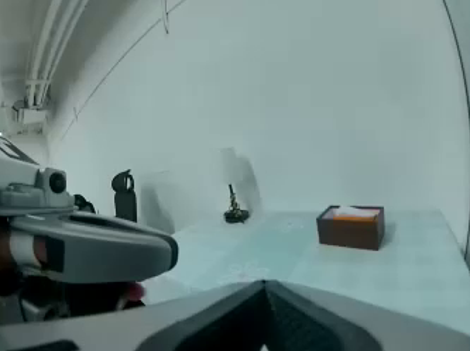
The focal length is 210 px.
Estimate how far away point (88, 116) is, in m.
2.018
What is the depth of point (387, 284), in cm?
44.7
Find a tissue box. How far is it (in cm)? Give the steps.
Pixel: (352, 226)
Edge pixels: (318, 228), (384, 228)
Apparent size = 384 − 318 = 66 px
True size ≈ 20.9 cm
Distance from the camera = focal length × true size / apparent size = 210 × 20.9 / 66 = 66.5 cm
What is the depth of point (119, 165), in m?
1.806
